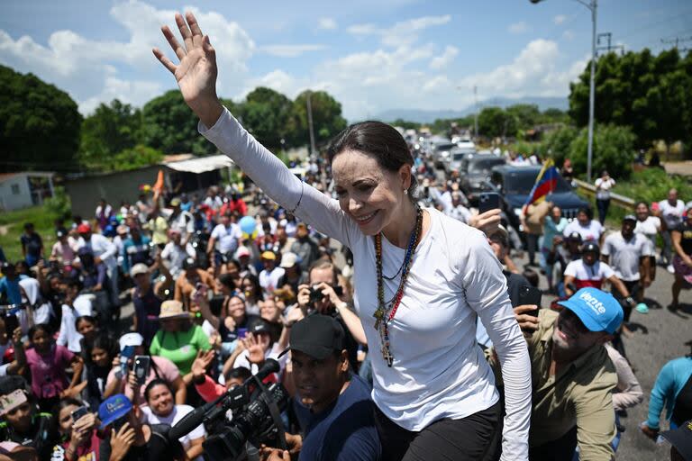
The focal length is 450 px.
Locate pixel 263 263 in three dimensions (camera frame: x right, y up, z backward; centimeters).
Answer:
(-131, -52, -715)

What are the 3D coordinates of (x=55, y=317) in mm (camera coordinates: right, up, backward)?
(-4425, -1324, -6832)

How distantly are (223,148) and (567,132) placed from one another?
24.9m

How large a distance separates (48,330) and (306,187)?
4.81 m

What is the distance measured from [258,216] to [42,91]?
40.0m

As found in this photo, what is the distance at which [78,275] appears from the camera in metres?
8.27

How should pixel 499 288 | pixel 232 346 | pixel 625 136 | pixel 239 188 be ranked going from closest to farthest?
pixel 499 288
pixel 232 346
pixel 625 136
pixel 239 188

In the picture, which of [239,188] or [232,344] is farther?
[239,188]

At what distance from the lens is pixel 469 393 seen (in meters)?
1.58

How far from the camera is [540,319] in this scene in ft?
7.87

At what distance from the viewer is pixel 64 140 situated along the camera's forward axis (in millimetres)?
41312

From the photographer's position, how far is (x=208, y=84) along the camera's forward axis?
136 cm

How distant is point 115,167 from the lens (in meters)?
42.3

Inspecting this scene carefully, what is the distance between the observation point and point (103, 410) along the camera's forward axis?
3.09m

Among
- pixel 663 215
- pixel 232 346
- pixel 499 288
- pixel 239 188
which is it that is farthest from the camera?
pixel 239 188

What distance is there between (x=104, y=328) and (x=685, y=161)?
125ft

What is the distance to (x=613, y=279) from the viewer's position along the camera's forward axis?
560 centimetres

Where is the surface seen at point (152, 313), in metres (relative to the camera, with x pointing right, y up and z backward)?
(-2.58, -1.11, -6.00)

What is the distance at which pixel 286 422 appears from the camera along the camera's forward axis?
11.3ft

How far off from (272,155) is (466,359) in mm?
984

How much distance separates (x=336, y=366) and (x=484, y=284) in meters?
0.99

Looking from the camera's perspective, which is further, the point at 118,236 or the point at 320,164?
the point at 320,164

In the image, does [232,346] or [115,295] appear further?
[115,295]
